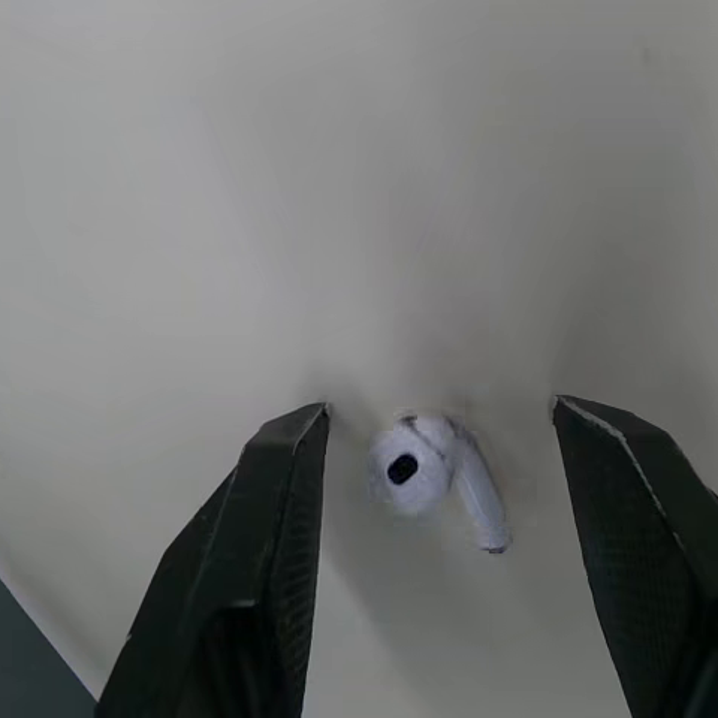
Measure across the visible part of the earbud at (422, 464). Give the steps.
True size ≈ 2.5 cm
Opposite edges: (373, 443), (500, 498)
Apparent size = √((500 − 373)² + (498 − 443)²) = 138 px
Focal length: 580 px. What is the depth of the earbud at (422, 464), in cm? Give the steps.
Distance from the camera = focal length × true size ÷ apparent size = 580 × 2.5 ÷ 138 = 10.5 cm
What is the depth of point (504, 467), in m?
0.10
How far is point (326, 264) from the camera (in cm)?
9.6
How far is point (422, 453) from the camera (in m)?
0.10
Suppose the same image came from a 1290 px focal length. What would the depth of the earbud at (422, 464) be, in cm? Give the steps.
Distance from the camera = focal length × true size ÷ apparent size = 1290 × 2.5 ÷ 138 = 23.4 cm
